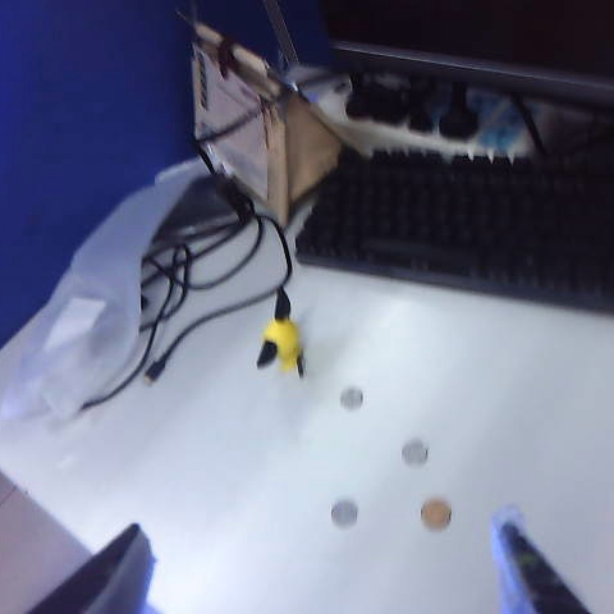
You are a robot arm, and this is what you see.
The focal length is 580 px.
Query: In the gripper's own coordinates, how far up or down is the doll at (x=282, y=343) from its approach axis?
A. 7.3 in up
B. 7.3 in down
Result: B.
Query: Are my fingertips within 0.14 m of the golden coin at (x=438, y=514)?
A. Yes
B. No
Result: B.
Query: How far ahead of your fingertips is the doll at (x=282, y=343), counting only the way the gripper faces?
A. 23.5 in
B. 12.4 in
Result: B.
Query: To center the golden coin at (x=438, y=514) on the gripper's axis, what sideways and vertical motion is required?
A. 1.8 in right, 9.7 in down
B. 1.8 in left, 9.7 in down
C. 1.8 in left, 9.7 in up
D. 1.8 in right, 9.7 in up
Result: A.
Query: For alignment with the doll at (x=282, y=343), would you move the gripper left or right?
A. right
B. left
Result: B.
